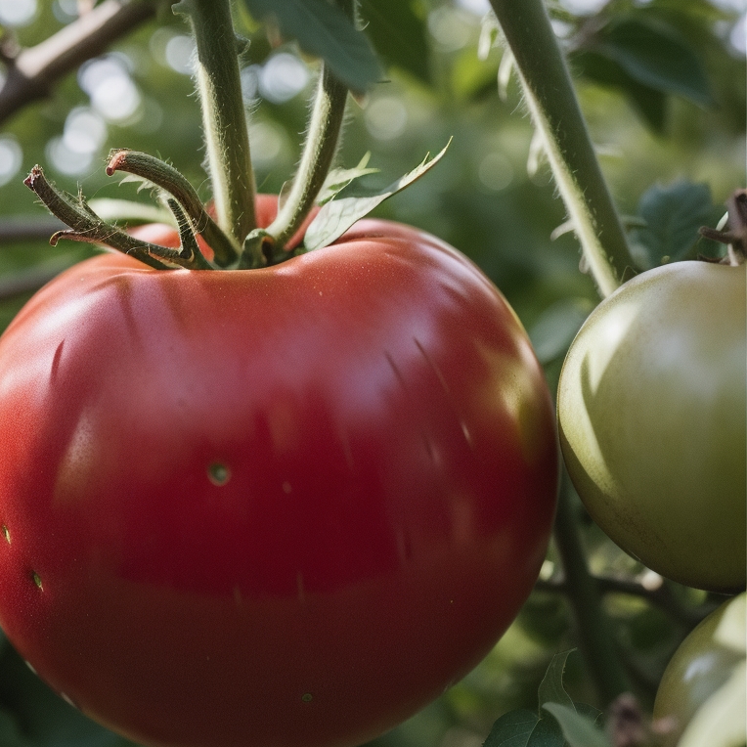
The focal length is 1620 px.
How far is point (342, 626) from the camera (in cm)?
23.5
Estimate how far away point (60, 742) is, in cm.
39.2
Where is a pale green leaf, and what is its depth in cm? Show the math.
Position in the image: (359, 207)
Edges: (304, 241), (451, 143)
Span in the image = √((451 - 304)² + (241 - 143)²) = 177 px
Physical span ≈ 2.8 cm
Distance from the camera = focal length · physical span / span in the image = 1620 · 2.8 / 177 = 25.6 cm
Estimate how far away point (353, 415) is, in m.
0.231
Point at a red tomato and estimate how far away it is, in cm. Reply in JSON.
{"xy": [258, 489], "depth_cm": 22.8}
